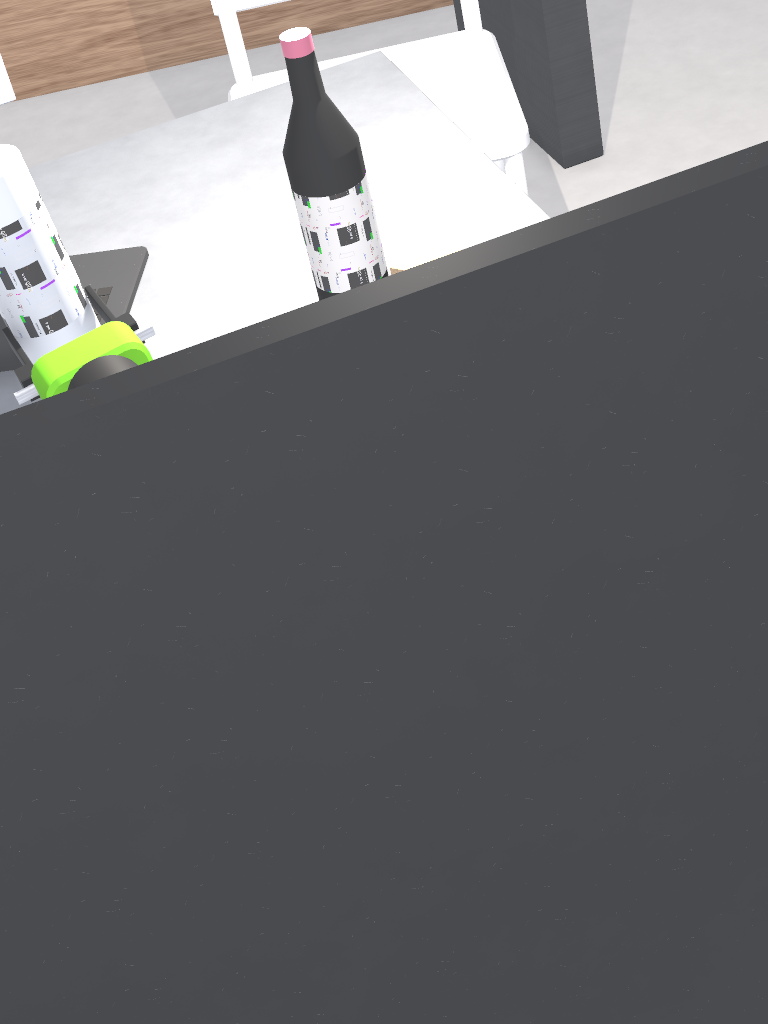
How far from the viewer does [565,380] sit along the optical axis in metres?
0.781

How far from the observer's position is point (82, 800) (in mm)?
822

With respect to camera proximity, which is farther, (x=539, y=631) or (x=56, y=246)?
(x=56, y=246)

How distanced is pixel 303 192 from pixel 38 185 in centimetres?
60.8

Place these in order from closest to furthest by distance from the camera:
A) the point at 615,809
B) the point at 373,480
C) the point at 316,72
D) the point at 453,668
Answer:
the point at 373,480
the point at 453,668
the point at 615,809
the point at 316,72

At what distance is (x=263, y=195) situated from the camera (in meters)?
1.969

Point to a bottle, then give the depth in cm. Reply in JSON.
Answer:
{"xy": [36, 267], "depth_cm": 143.0}

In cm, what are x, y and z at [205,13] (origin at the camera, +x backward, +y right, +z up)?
(-391.2, -41.9, 117.0)

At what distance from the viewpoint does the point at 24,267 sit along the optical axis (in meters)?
1.425

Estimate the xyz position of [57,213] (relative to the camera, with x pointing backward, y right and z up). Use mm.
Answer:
(-2034, -398, 364)

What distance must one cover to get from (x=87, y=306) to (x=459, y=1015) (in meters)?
0.746

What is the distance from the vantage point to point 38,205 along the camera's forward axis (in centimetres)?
142.0

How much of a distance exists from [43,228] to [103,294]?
1.333ft

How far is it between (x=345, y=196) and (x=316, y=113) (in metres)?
0.086

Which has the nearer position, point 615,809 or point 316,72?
point 615,809

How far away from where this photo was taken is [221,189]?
200.1 cm

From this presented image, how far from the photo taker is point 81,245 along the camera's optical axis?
1958 mm

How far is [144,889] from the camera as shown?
0.871m
